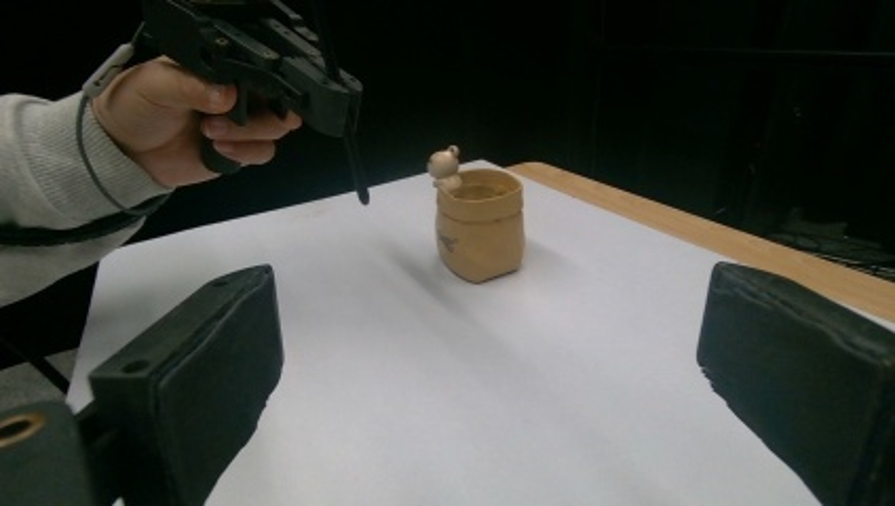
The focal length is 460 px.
> Check whether the width of the tan cup at x=480, y=224 is under 3 cm.
No.
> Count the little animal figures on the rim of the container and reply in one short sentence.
There is one little animal figure on the rim.
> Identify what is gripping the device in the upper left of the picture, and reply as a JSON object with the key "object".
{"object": "human hand"}
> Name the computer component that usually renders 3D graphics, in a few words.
The graphics card (GPU)
> Find the depth of the tan cup at x=480, y=224. No need to be exact.
37 cm.
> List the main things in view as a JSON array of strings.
["tan sack-shaped container with a small bear figure", "white tabletop", "hand in a light grey sleeve", "black handheld device", "black gripper jaws"]
